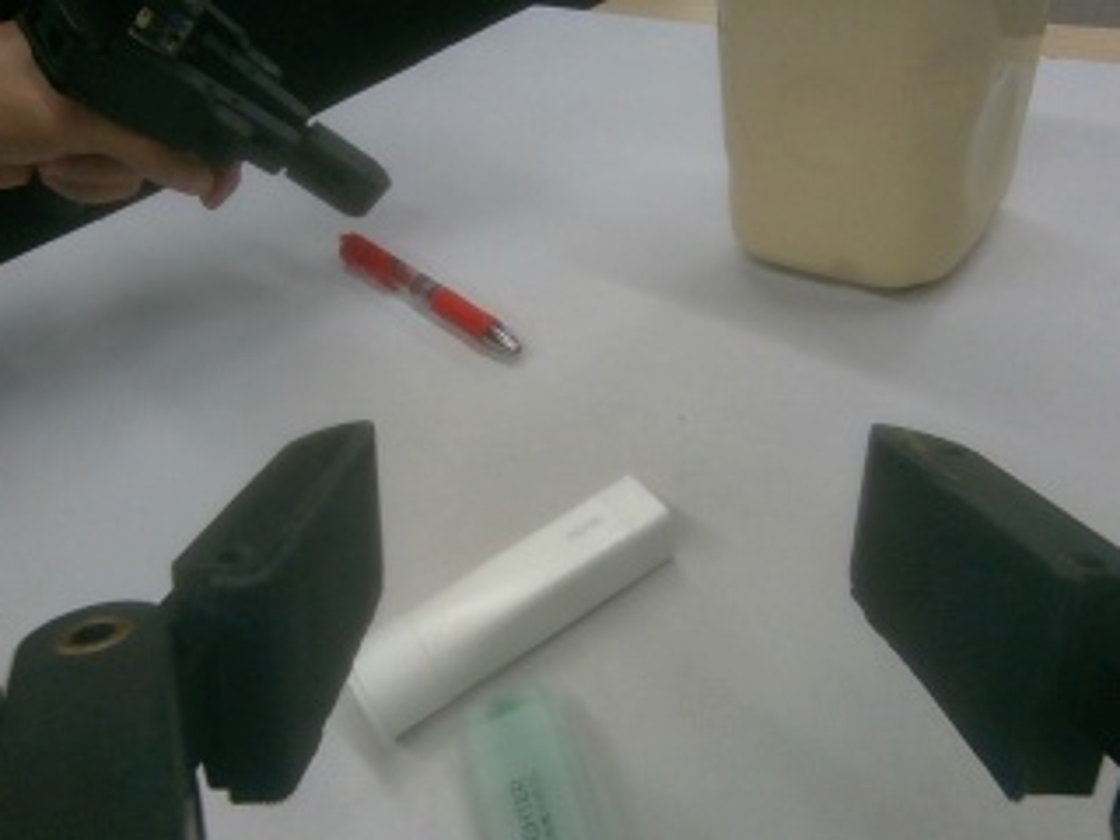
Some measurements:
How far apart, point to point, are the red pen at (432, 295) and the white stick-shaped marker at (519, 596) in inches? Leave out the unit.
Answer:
6.6
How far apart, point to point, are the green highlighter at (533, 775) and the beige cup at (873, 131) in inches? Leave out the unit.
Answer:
7.9
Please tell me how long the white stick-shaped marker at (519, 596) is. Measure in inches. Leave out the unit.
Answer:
3.5
